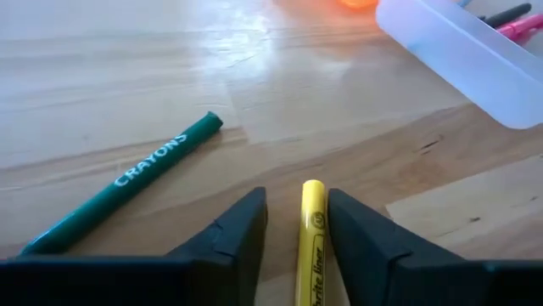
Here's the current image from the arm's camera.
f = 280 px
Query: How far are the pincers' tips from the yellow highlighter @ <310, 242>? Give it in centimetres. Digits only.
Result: 1.6
